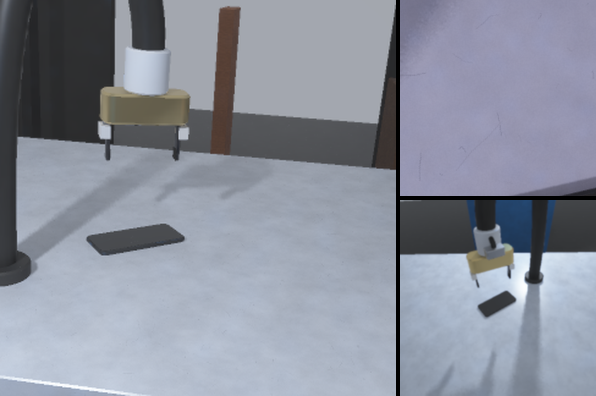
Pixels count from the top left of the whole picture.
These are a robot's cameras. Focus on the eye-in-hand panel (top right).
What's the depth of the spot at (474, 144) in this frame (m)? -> 0.265 metres
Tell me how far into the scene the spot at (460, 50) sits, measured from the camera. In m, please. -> 0.271 metres
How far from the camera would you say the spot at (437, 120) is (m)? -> 0.268 metres
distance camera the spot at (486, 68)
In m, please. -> 0.269 metres
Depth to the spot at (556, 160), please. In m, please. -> 0.260 metres
